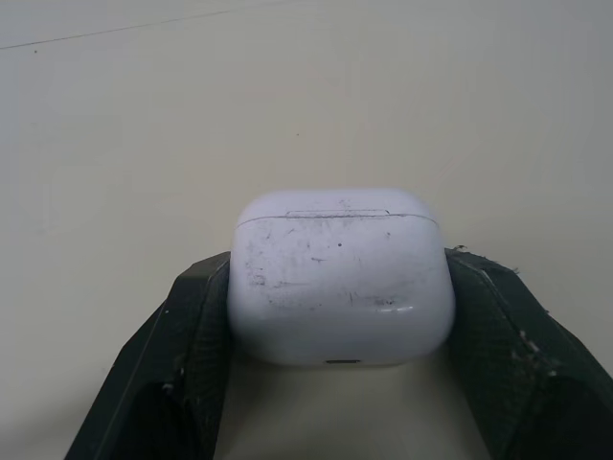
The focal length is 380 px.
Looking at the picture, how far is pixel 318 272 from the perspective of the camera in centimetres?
7.7

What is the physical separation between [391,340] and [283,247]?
2.9 centimetres

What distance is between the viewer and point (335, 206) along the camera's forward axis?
0.09 metres

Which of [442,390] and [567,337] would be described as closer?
[567,337]

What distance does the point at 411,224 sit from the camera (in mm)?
83

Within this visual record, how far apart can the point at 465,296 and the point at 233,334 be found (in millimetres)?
50

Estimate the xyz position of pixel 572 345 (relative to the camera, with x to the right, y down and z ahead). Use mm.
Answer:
(43, 19, 60)

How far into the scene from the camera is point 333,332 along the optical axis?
7.5cm

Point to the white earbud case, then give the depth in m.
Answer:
[341,277], 0.076 m

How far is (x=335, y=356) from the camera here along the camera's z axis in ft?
0.25

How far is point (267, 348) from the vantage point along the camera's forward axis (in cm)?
7.7

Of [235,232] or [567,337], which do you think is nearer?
[567,337]

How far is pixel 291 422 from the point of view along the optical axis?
8.3 cm

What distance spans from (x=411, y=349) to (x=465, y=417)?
0.075ft

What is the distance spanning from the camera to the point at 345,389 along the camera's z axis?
0.287 ft

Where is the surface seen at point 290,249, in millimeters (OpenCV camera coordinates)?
(-3, 4, 79)

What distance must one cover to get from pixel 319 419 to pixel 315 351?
0.063 feet
